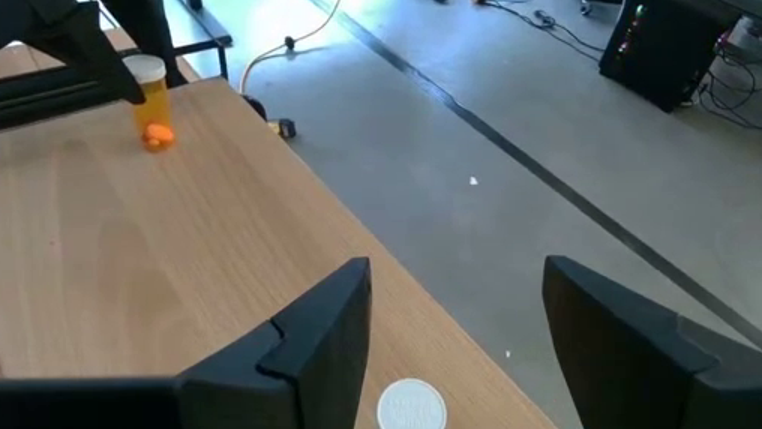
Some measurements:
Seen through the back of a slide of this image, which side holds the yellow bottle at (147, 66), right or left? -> right
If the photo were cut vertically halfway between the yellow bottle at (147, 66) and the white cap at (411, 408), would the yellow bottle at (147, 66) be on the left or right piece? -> left
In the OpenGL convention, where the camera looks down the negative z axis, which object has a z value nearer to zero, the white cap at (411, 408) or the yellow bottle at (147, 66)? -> the white cap
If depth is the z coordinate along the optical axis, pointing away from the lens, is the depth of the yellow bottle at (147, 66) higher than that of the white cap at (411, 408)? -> yes
